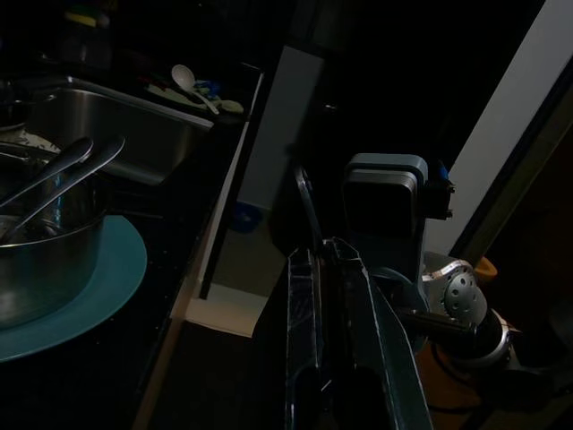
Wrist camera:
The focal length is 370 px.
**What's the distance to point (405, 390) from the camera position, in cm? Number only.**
6.3

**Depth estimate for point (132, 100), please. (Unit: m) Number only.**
0.773

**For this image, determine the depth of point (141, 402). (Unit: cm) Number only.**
22.6

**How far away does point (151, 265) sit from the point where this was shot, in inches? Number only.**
13.6

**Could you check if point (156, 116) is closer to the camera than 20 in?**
no

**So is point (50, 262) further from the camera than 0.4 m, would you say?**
no

